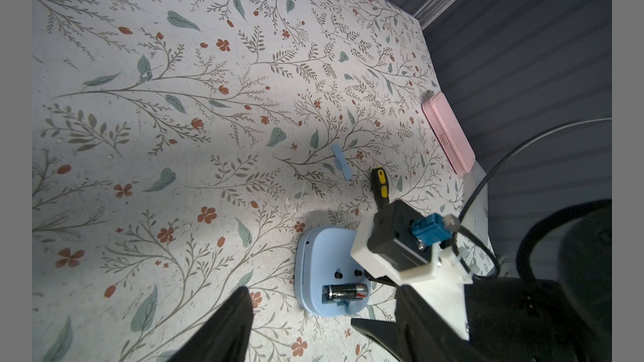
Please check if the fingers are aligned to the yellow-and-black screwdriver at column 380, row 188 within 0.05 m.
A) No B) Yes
A
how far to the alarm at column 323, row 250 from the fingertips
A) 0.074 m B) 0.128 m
B
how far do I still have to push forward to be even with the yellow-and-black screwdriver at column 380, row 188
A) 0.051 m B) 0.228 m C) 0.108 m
B
